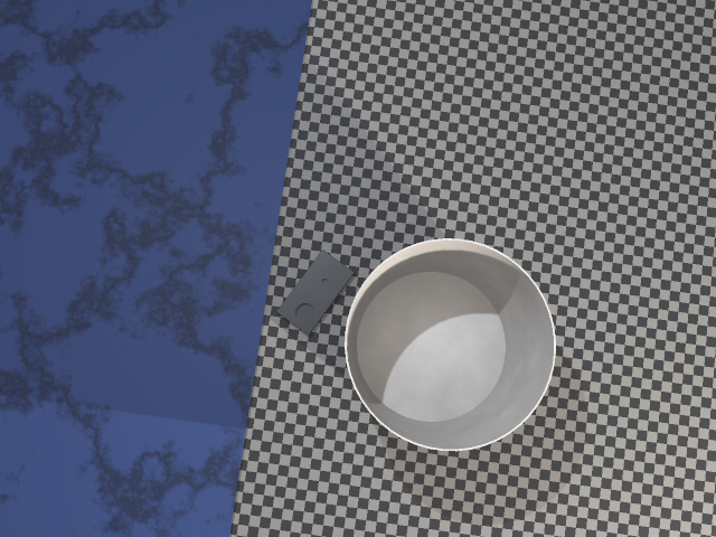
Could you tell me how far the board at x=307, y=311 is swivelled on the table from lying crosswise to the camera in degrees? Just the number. 54
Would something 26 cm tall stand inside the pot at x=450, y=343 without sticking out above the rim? No
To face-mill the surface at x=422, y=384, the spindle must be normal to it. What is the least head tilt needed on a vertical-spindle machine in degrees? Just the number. 0
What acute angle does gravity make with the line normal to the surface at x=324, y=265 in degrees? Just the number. 0
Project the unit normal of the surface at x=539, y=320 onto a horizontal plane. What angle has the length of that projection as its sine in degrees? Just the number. 89
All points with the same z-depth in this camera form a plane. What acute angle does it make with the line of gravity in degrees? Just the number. 83
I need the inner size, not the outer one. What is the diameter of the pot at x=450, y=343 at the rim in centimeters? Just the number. 16
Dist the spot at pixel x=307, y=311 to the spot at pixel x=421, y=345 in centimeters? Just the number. 11
